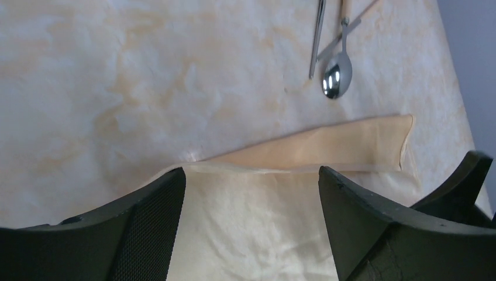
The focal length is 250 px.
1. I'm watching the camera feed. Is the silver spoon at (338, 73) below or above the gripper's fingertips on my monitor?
The silver spoon at (338, 73) appears above the gripper's fingertips in the photo.
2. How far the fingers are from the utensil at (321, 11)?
The fingertips are 0.217 meters from the utensil at (321, 11).
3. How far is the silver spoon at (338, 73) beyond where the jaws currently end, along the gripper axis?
Around 0.157 meters to go.
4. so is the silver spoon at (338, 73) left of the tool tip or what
nope
